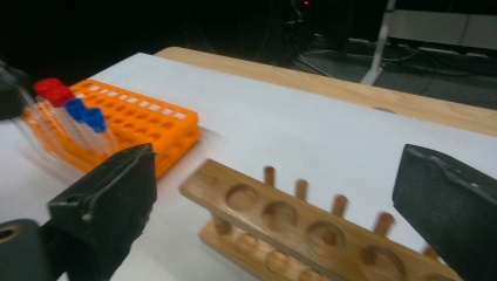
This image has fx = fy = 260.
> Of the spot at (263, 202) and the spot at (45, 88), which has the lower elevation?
The spot at (263, 202) is lower.
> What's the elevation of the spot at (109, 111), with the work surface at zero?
Its height is 4.8 centimetres.
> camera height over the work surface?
The camera is at 23.0 centimetres.
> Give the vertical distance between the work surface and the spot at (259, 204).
Its height is 8.6 centimetres.
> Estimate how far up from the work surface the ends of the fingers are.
I'd estimate 14.9 centimetres.
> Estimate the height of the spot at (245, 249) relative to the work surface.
Its height is 1.5 centimetres.
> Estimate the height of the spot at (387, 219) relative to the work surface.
Its height is 7.4 centimetres.
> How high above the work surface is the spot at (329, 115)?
Its height is 0.0 centimetres.
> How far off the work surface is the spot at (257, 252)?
Its height is 1.6 centimetres.
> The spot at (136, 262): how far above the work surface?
Its height is 0.0 centimetres.
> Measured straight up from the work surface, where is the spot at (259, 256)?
Its height is 1.5 centimetres.
